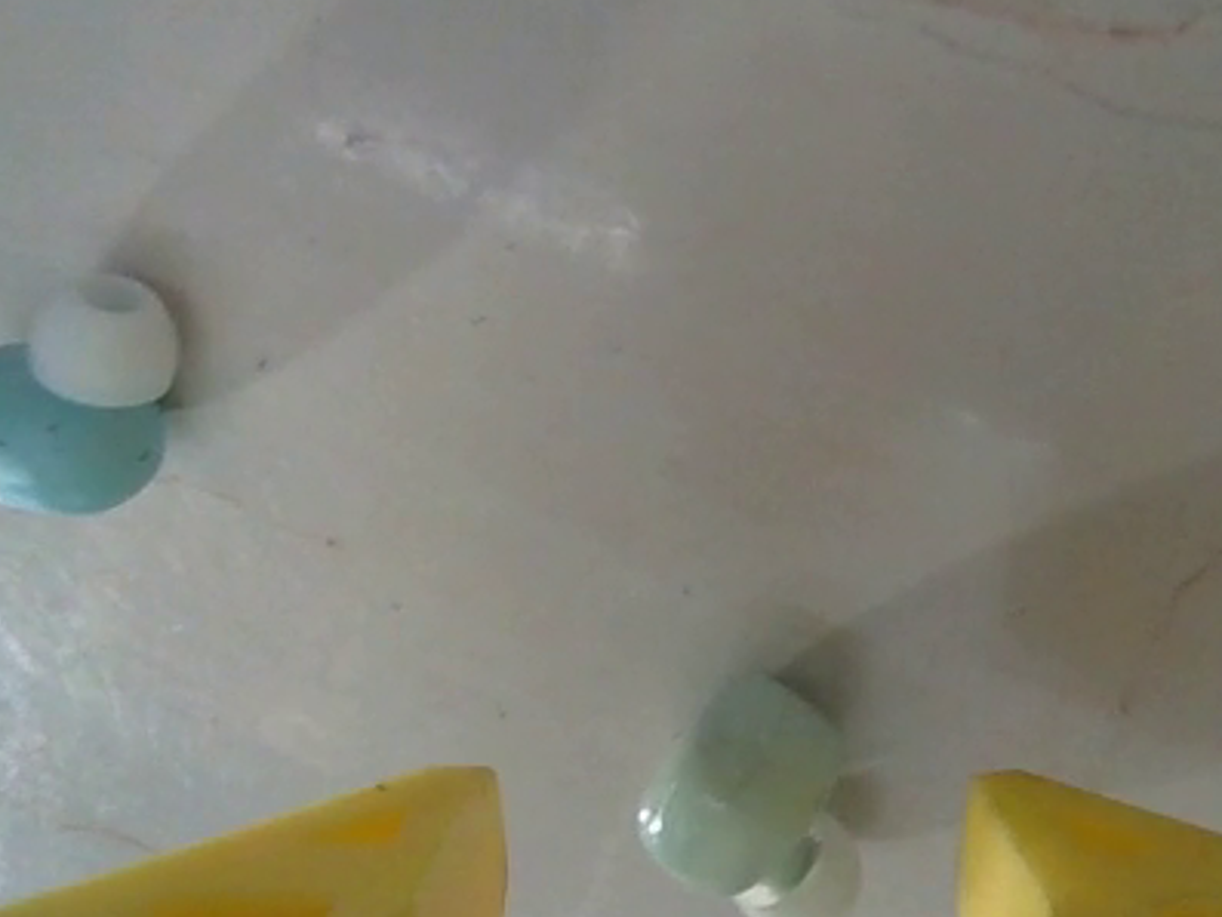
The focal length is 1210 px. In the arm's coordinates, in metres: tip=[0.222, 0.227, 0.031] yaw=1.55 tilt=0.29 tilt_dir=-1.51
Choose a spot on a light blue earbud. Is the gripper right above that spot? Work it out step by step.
Light blue earbud: pixel (44, 426)
Spot straight below the gripper: (784, 685)
Error right in the image ~ -0.066 m
Error up in the image ~ 0.020 m
Image right, in the arm's axes = (cos(yaw), sin(yaw)) = (cos(1.55), sin(1.55)) = (0.021, 1.000)
Image up, in the arm's axes = (-sin(yaw), cos(yaw)) = (-1.000, 0.021)
Move = error right * image right + error up * image up = -0.066 * (0.021, 1.000) + 0.020 * (-1.000, 0.021) = (-0.021, -0.066) m
Goal = tip + move = (0.222, 0.227) + (-0.021, -0.066) = (0.201, 0.161) m
Length of the move = sqrt((-0.021)**2 + (-0.066)**2) = 0.069 m
Lined up (within 0.02 m)? 0.069 >= 0.02, so no
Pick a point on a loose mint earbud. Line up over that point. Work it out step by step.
Loose mint earbud: pixel (746, 789)
Spot straight below the gripper: (784, 685)
Error right in the image ~ -0.002 m
Error up in the image ~ -0.008 m
Image right, in the arm's axes = (cos(yaw), sin(yaw)) = (cos(1.55), sin(1.55)) = (0.021, 1.000)
Image up, in the arm's axes = (-sin(yaw), cos(yaw)) = (-1.000, 0.021)
Move = error right * image right + error up * image up = -0.002 * (0.021, 1.000) + (-0.008) * (-1.000, 0.021) = (0.008, -0.002) m
Goal = tip + move = (0.222, 0.227) + (0.008, -0.002) = (0.230, 0.225) m
Length of the move = sqrt(0.008**2 + (-0.002)**2) = 0.008 m
Lined up before moving (within 0.02 m)? 0.008 < 0.02, so yes
